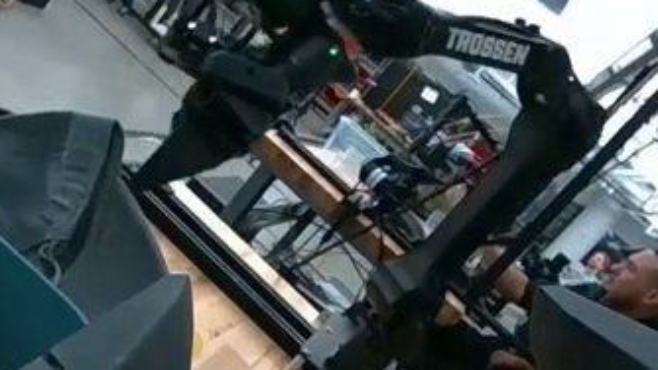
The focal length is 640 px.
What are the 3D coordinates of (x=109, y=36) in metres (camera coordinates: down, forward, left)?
(-1.140, 4.947, 1.690)

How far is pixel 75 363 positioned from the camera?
7.2 centimetres

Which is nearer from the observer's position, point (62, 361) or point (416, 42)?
point (62, 361)

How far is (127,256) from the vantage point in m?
0.495

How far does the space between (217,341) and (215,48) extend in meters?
0.314

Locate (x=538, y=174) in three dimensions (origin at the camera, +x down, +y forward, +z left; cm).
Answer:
(-1.1, 67.0, -22.0)

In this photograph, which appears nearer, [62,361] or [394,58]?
[62,361]

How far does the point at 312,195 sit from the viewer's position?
1865 mm

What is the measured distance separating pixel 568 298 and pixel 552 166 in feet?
1.970

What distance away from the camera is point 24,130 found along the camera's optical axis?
19.34 inches

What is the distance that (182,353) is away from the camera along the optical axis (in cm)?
9.3

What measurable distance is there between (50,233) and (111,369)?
447 mm

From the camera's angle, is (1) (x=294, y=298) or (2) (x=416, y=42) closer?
(2) (x=416, y=42)

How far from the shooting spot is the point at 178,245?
2.541 feet

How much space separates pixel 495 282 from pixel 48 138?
1597mm

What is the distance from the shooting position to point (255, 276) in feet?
2.696

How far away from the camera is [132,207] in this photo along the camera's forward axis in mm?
515

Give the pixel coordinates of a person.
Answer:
(651, 290)
